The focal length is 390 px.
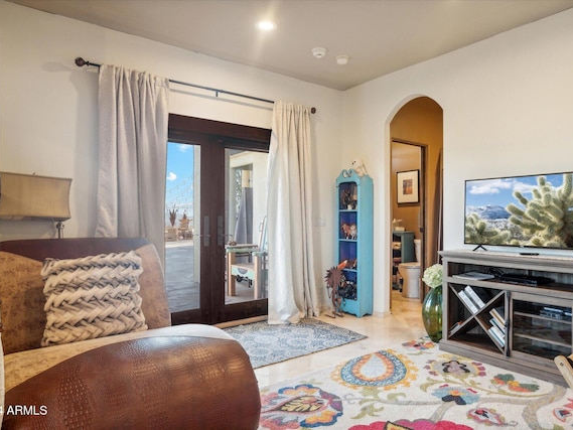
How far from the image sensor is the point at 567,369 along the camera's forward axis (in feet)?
5.19

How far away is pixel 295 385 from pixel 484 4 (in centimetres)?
294

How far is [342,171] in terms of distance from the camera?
442cm

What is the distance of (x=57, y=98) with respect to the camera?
2.98 metres

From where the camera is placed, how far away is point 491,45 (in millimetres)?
3313

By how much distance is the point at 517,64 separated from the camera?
10.3ft

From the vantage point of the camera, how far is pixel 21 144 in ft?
9.30

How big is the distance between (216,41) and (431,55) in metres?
2.02

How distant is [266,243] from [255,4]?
91.1 inches

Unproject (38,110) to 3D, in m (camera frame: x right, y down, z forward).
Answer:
(-1.80, -0.76, 2.90)

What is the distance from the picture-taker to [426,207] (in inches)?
204

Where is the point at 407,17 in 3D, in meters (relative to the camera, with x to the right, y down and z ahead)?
(0.91, -1.49, 2.94)

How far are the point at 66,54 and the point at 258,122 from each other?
175 cm

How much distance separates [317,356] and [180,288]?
4.80 feet

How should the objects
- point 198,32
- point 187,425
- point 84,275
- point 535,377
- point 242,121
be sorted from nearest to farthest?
point 187,425 < point 84,275 < point 535,377 < point 198,32 < point 242,121

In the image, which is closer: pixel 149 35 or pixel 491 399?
pixel 491 399

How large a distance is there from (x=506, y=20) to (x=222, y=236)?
3050 millimetres

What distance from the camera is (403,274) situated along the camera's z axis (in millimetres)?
5306

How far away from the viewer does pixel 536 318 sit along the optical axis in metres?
2.62

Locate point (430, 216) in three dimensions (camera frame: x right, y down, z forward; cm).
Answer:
(194, 1, 521)

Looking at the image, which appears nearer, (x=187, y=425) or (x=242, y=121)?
(x=187, y=425)

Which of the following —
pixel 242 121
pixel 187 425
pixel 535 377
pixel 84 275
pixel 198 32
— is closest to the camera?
pixel 187 425
